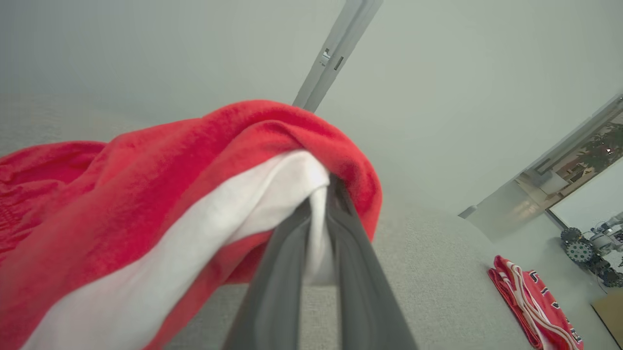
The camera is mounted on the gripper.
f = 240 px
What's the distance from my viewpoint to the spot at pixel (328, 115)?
From the viewpoint of this photo, the spot at pixel (328, 115) is 67.2 centimetres away.

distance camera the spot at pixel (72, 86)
The range from the camera to the spot at pixel (72, 86) is 49.6 centimetres.

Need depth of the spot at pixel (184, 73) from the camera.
From where the picture was taken, the spot at pixel (184, 73) is about 52.4 centimetres away.

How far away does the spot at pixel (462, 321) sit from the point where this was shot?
The spot at pixel (462, 321) appears at a camera distance of 30.5 centimetres.

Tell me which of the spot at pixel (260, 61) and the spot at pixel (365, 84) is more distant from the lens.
Between the spot at pixel (260, 61) and the spot at pixel (365, 84), the object deeper in the scene is the spot at pixel (365, 84).

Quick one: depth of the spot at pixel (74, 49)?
Looking through the camera, the spot at pixel (74, 49) is about 45.4 centimetres away.

